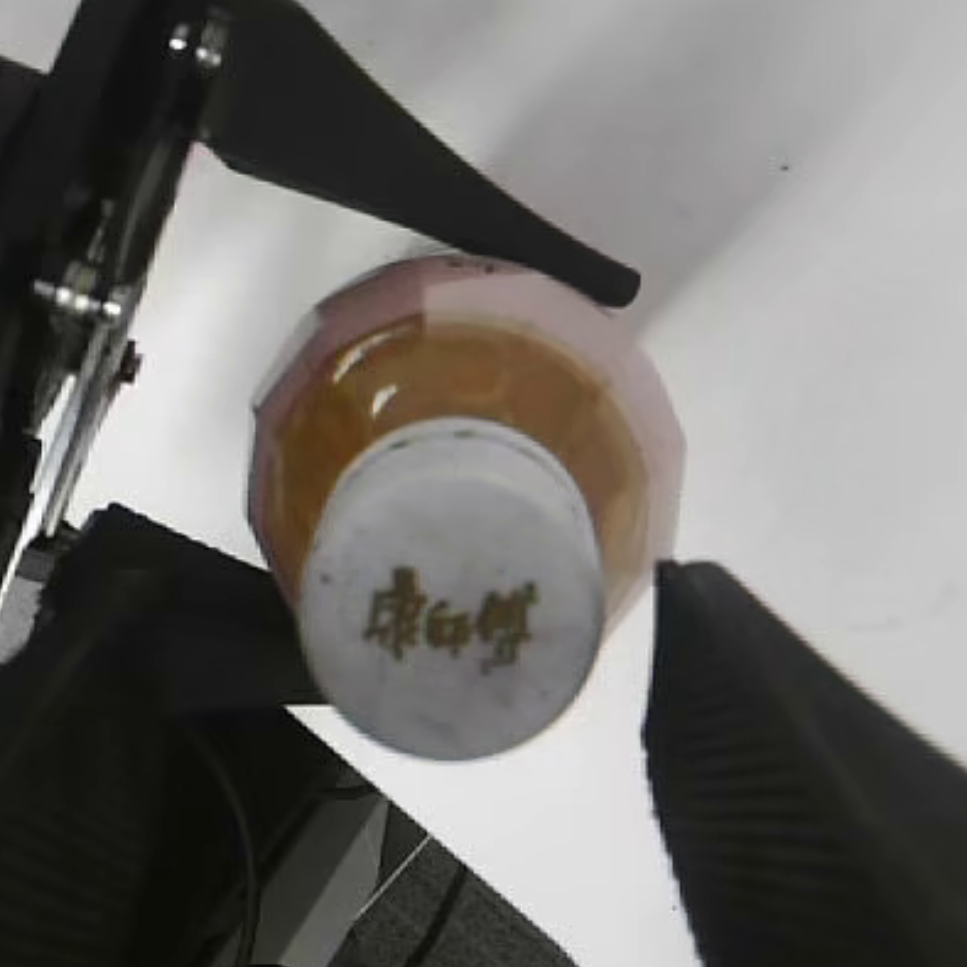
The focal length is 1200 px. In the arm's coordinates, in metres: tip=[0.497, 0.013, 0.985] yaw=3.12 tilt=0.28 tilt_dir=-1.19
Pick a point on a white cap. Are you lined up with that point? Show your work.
White cap: at (450, 580)
Spot straight below the gripper: (408, 660)
Gap right in the image ≈ 0.006 m
Gap up in the image ≈ 0.013 m
Image right, in the arm's axes = (cos(yaw), sin(yaw)) = (cos(3.12), sin(3.12)) = (-1.000, 0.022)
Image up, in the arm's axes = (-sin(yaw), cos(yaw)) = (-0.022, -1.000)
Move = gap right * image right + gap up * image up = 0.006 * (-1.000, 0.022) + 0.013 * (-0.022, -1.000) = (-0.006, -0.013) m
Target = tip + move = (0.497, 0.013) + (-0.006, -0.013) = (0.491, 0.000) m
Distance to move = sqrt((-0.006)^2 + (-0.013)^2) = 0.014 m
Lined up (within 0.02 m)? 0.014 < 0.02, so yes
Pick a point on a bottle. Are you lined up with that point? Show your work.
Bottle: at (467, 452)
Spot straight below the gripper: (408, 660)
Gap right in the image ≈ 0.007 m
Gap up in the image ≈ 0.023 m
Image right, in the arm's axes = (cos(yaw), sin(yaw)) = (cos(3.12), sin(3.12)) = (-1.000, 0.022)
Image up, in the arm's axes = (-sin(yaw), cos(yaw)) = (-0.022, -1.000)
Move = gap right * image right + gap up * image up = 0.007 * (-1.000, 0.022) + 0.023 * (-0.022, -1.000) = (-0.008, -0.023) m
Target = tip + move = (0.497, 0.013) + (-0.008, -0.023) = (0.489, -0.010) m
Distance to move = sqrt((-0.008)^2 + (-0.023)^2) = 0.024 m
Lined up (within 0.02 m)? 0.024 >= 0.02, so no
